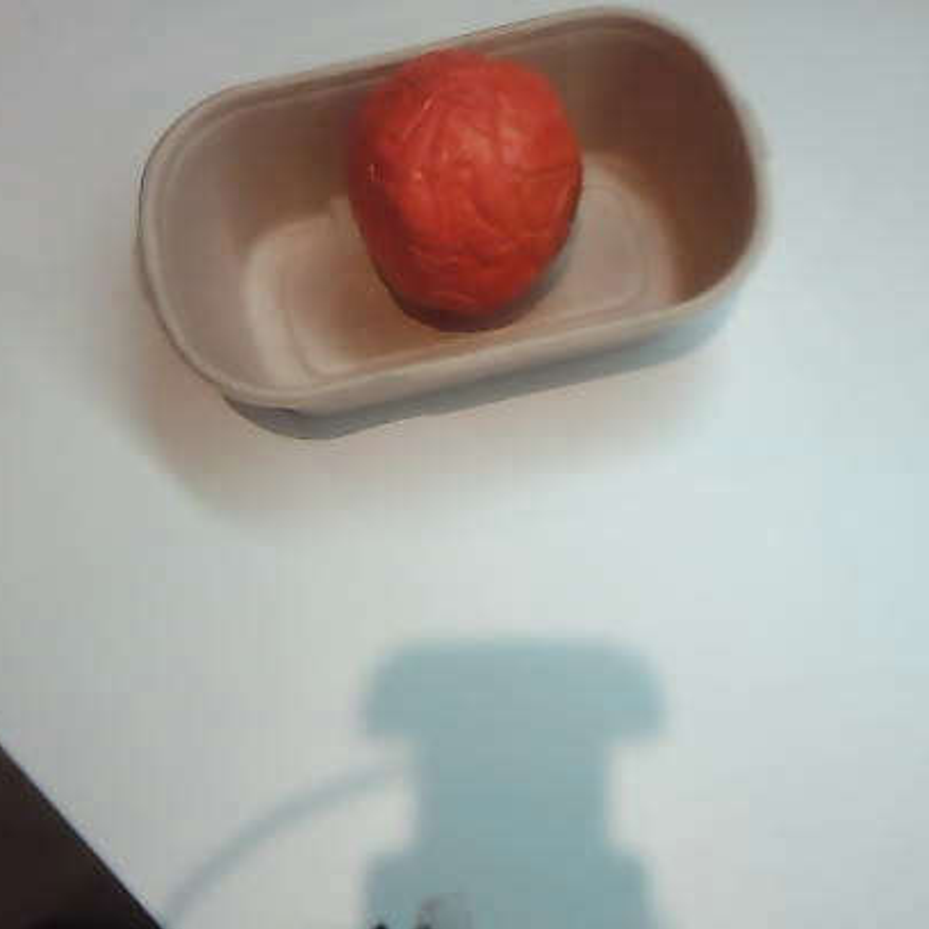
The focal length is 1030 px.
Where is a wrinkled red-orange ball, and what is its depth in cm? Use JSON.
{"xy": [461, 149], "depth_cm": 29.7}
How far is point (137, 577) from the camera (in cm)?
34.1
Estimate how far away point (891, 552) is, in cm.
33.9
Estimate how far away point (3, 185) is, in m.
0.38
